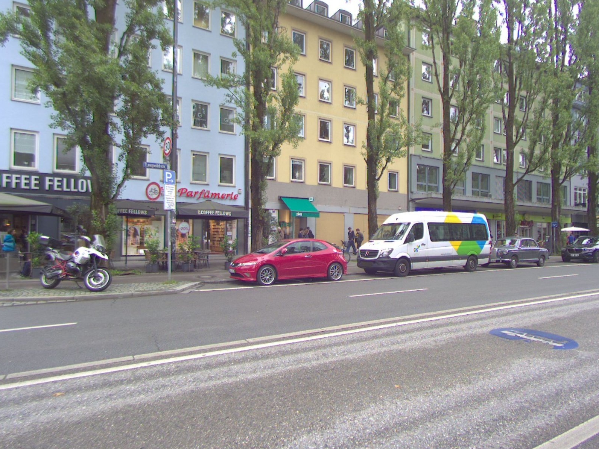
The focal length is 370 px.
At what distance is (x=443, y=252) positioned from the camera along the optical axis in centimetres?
1577

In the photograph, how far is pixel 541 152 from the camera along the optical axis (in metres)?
27.4

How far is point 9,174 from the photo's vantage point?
1714cm

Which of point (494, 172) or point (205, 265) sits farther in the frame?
point (494, 172)

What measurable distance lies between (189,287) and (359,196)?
64.4 feet

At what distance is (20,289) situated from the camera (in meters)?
9.02

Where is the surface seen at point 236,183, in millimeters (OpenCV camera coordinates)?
(-3964, -2448, 23128)

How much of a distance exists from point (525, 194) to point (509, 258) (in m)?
25.8

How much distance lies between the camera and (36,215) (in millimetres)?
17889

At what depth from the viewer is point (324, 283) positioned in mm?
11252

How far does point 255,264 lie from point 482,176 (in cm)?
3236

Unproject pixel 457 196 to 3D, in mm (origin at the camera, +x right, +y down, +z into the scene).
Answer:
(13205, -2236, 31149)

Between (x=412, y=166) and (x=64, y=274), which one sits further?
(x=412, y=166)

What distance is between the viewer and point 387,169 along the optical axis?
1175 inches

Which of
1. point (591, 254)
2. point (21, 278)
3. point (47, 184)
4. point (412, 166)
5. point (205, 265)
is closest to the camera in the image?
point (21, 278)

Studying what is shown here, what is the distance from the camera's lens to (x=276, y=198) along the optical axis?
24514 mm

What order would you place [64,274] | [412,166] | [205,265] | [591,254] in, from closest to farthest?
[64,274] < [205,265] < [591,254] < [412,166]

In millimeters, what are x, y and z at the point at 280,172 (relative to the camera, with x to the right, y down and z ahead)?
(-1301, -3364, 24724)

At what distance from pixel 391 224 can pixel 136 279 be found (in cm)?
1068

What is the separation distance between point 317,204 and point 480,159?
19.4 metres

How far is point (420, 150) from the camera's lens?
104 ft

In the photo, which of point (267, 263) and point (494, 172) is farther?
point (494, 172)

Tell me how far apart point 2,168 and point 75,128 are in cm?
787
